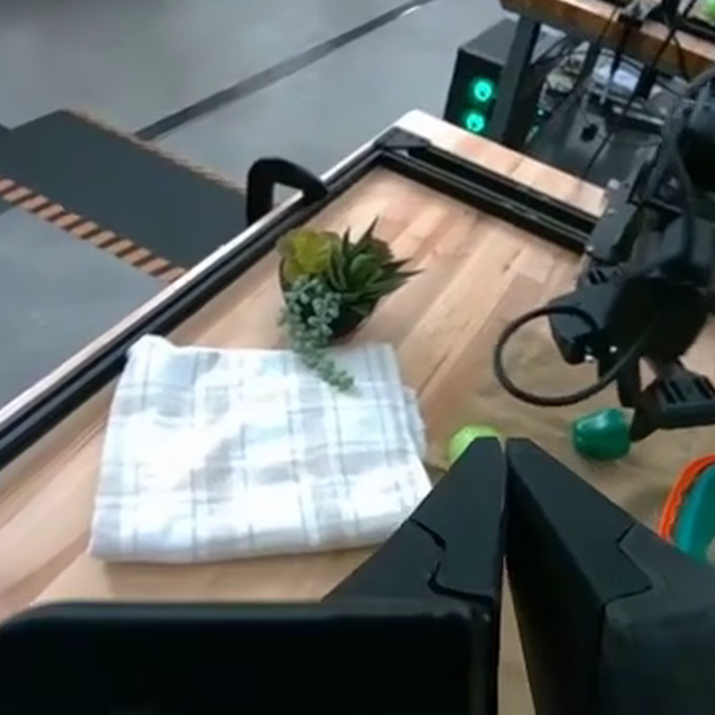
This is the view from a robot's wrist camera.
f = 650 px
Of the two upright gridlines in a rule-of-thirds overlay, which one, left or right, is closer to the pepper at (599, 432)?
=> Right
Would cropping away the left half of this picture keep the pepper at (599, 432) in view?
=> Yes
